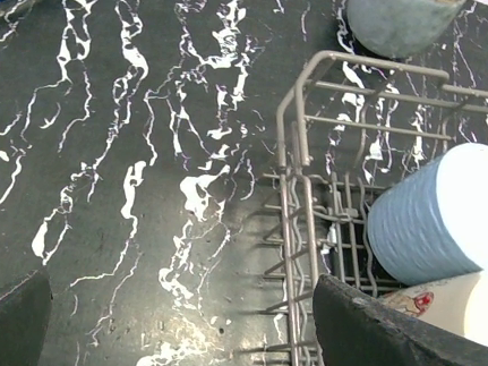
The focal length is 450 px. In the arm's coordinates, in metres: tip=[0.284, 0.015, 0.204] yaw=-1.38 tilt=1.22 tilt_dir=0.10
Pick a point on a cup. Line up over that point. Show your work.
Cup: pixel (467, 213)
Going straight down, the gripper lands at: (124, 338)
Gap right in the picture ≈ 0.220 m
Gap up in the picture ≈ 0.079 m
Picture right, in the arm's axes = (cos(yaw), sin(yaw)) = (cos(-1.38), sin(-1.38)) = (0.190, -0.982)
Picture up, in the arm's axes = (-sin(yaw), cos(yaw)) = (0.982, 0.190)
Move = gap right · picture right + gap up · picture up = 0.220 · (0.190, -0.982) + 0.079 · (0.982, 0.190) = (0.119, -0.201) m
New position = tip + move = (0.284, 0.015) + (0.119, -0.201) = (0.403, -0.186) m
Distance to move = √(0.119² + (-0.201)²) = 0.234 m
Lined up to begin with (within 0.02 m)? 0.234 ≥ 0.02, so no
